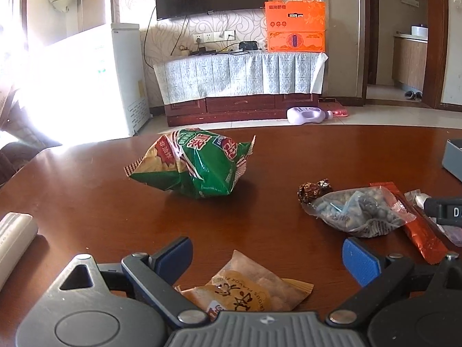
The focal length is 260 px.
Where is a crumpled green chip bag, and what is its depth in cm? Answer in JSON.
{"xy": [193, 164], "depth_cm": 25.4}
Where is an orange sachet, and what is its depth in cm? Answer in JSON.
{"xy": [419, 229], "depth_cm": 20.4}
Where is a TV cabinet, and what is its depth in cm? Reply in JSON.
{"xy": [241, 78], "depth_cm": 174.8}
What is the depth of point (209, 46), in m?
1.972
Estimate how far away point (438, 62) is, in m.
2.129
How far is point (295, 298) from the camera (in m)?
0.165
